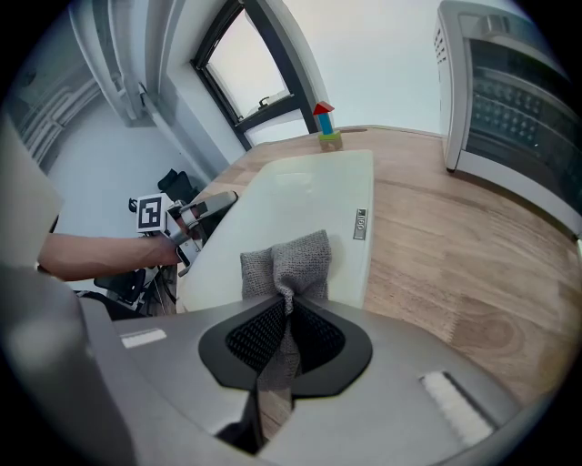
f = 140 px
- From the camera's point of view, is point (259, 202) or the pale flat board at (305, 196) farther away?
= point (259, 202)
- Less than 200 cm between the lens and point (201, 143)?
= yes
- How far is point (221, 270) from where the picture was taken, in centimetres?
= 15.8
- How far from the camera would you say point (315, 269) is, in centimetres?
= 10.9
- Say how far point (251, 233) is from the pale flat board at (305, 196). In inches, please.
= 3.4
